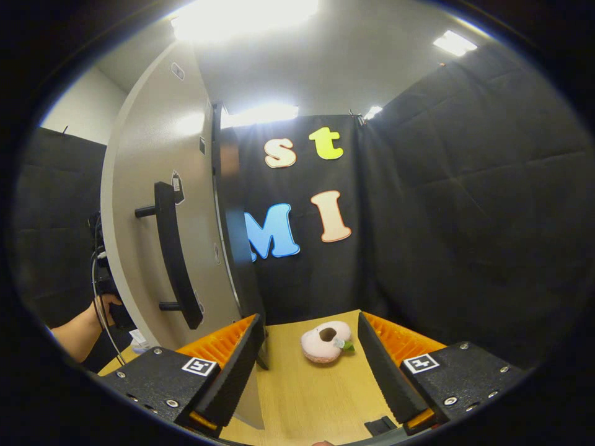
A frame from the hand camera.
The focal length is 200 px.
(1) Estimate depth: the surface at column 237, row 293. I need it in cm.
Solution: roughly 42 centimetres
(2) Estimate the camera's range to the surface at column 408, row 315. I need it in cm.
Solution: roughly 75 centimetres
(3) Estimate depth: the surface at column 397, row 186. I need it in cm.
Solution: roughly 88 centimetres
